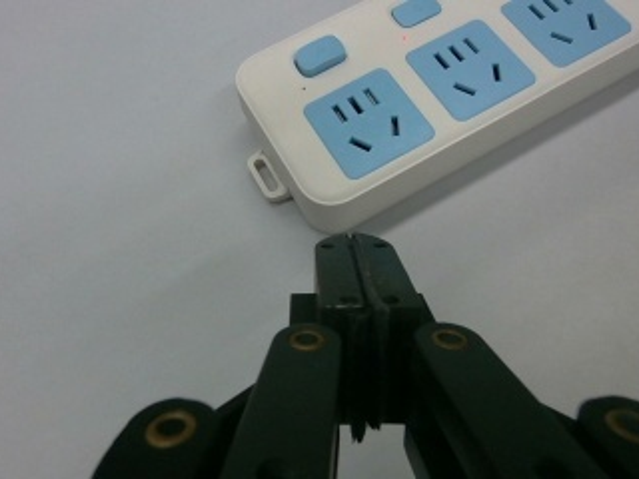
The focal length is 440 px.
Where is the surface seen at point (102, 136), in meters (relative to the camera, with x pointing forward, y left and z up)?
(0.190, 0.096, 0.045)

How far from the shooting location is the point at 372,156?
0.475 feet

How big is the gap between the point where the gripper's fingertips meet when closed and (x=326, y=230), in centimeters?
4.9

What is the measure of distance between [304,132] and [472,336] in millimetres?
98

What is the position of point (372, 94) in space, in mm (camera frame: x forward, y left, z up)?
(153, -19, 51)

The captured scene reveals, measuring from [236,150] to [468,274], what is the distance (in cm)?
10.6

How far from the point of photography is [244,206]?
0.572 feet

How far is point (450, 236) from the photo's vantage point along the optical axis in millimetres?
167

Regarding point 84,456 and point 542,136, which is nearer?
point 84,456

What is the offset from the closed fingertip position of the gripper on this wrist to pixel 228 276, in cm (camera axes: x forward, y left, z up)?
(5.1, 4.3, -0.7)

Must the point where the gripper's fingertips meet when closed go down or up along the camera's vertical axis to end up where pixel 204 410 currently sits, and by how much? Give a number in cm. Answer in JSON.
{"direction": "down", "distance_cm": 1.6}

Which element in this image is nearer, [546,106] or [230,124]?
[546,106]

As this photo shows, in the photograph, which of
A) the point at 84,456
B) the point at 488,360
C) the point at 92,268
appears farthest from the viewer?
the point at 92,268

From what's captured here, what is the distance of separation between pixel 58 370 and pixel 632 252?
0.216m

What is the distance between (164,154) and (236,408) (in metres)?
0.145

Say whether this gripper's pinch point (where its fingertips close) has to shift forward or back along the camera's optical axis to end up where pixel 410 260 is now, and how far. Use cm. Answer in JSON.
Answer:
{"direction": "forward", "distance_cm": 5.0}

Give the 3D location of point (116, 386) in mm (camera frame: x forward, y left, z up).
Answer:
(153, 72, -52)

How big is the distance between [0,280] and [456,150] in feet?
0.595

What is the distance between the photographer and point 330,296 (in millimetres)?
83

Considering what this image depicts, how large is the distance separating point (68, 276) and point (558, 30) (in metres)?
0.206

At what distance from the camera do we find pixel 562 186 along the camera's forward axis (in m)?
0.171

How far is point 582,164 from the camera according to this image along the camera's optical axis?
174 millimetres

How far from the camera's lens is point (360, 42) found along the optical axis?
0.161 meters

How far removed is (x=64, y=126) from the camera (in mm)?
193

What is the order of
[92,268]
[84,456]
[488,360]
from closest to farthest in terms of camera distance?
1. [488,360]
2. [84,456]
3. [92,268]

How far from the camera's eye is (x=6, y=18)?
0.711ft

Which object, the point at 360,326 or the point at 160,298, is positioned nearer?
the point at 360,326
